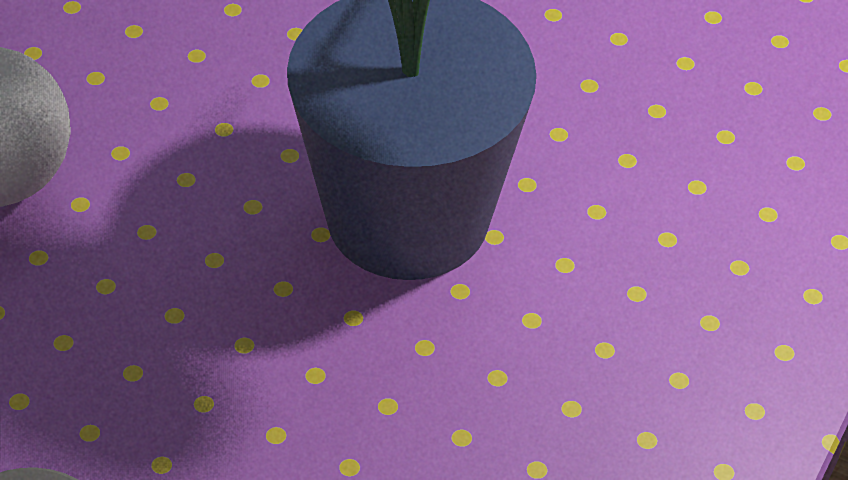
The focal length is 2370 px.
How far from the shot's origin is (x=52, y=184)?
1.002 metres

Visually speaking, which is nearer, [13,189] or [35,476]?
[35,476]

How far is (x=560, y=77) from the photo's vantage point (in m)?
1.048

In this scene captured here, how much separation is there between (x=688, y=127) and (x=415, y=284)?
148 mm

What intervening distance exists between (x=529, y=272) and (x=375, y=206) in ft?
0.279

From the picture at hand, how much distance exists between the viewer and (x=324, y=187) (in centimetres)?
94.3

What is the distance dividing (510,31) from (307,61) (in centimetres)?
8.2

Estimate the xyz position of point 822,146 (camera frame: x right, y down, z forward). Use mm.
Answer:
(173, -41, 1025)

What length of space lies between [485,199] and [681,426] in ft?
0.389

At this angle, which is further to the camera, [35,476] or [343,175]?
[343,175]

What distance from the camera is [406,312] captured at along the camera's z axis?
3.160 feet

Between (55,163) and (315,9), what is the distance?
0.161 meters

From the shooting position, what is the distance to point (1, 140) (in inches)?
37.27

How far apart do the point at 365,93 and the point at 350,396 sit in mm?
120

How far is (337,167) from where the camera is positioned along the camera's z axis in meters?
0.915

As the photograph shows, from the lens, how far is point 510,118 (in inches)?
35.94

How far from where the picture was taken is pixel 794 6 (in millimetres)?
1079

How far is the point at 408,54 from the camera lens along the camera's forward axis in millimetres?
915

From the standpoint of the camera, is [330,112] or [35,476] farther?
[330,112]

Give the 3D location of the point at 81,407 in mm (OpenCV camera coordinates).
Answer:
(-135, 66, 930)

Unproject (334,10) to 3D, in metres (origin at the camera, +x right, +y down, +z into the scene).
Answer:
(-0.036, -0.092, 0.948)
